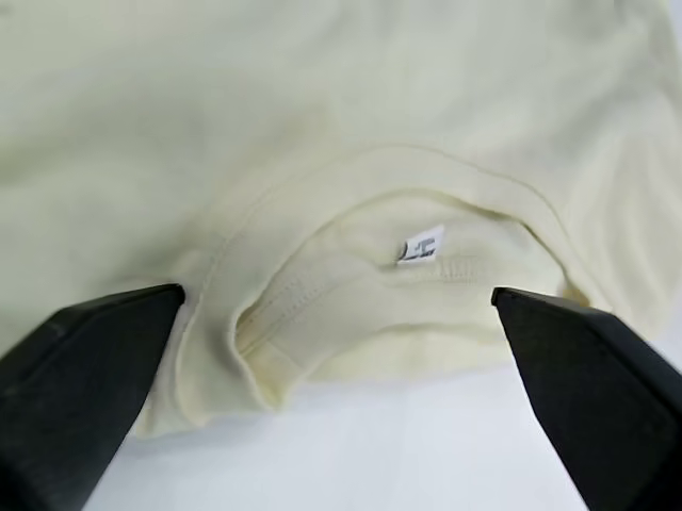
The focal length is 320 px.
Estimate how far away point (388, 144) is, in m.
0.117
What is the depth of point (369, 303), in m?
0.107
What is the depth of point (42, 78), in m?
0.084
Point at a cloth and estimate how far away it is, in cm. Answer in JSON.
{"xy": [228, 149], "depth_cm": 9.9}
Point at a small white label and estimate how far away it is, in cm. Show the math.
Position in the image: (422, 247)
Endpoints: (417, 235), (427, 261)
Span in the image = sqrt((427 - 417)^2 + (261 - 235)^2) = 28 px
Real span: about 1.0 cm
Distance = focal length * real span / span in the image = 320 * 1.0 / 28 = 11.4 cm
